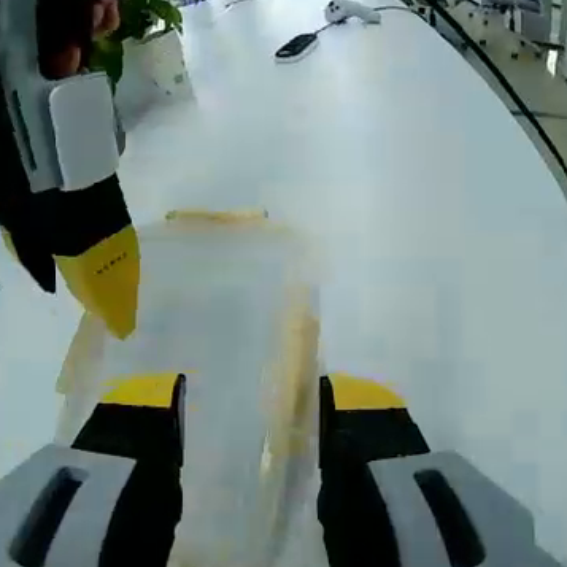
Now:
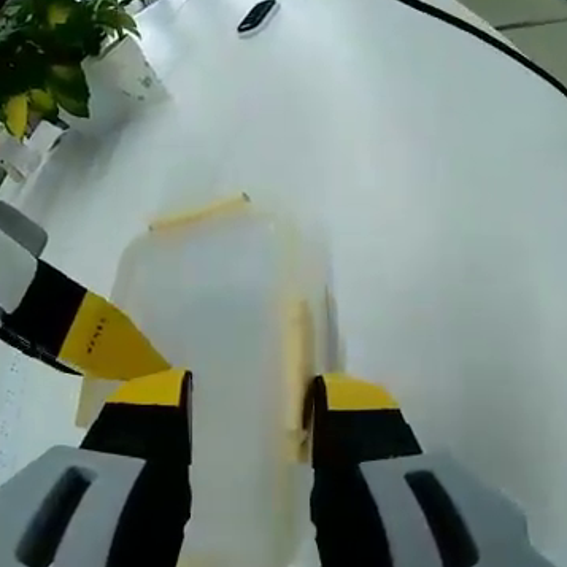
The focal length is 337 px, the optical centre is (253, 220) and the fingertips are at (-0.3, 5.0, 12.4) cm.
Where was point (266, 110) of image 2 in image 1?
[290, 138]
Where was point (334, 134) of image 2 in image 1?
[351, 176]
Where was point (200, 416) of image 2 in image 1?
[192, 418]
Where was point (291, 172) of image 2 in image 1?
[305, 200]
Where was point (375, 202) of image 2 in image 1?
[377, 244]
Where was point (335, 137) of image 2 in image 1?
[352, 179]
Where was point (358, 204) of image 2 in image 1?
[361, 242]
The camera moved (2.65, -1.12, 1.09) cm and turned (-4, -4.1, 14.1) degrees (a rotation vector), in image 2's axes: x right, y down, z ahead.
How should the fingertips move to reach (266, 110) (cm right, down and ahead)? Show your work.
Match in image 1: (290, 138)
Lens distortion: small
Corrected for the turn = (290, 138) rotated by (4, 4.1, -14.1) degrees = (291, 102)
Disparity in x = 291 - 266 = 25 px
Pixels from centre = 291 - 253 = 38 px
Depth = (focal length * move right - pixels from centre * move ahead) / disparity = (337 * 2.65 - 38 * 1.09) / 25 = (893.05 - 41.42) / 25 = 851.63 / 25 = 34.1 cm
Right of the camera ≈ 1.3 cm
Down from the camera ≈ -11.6 cm
From the fingertips = (right, down, depth) - fingertips = (1.3, -11.6, 34.1) - (-0.3, 5.0, 12.4) = (1.6, -16.6, 21.7) cm
Would the fingertips close on that exact spot? no
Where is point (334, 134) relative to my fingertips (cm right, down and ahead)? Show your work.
Match in image 1: (351, 176)
Lens distortion: small
Corrected for the turn = (351, 176) rotated by (4, 4.1, -14.1) degrees = (362, 124)
Disparity in x = 362 - 334 = 28 px
Pixels from centre = 362 - 253 = 109 px
Depth = (focal length * move right - pixels from centre * move ahead) / disparity = (337 * 2.65 - 109 * 1.09) / 28 = (893.05 - 118.81) / 28 = 774.24 / 28 = 27.7 cm
Right of the camera ≈ 6.9 cm
Down from the camera ≈ -7.4 cm
From the fingertips = (right, down, depth) - fingertips = (6.9, -7.4, 27.7) - (-0.3, 5.0, 12.4) = (7.2, -12.4, 15.3) cm
Would the fingertips close on that exact spot? no
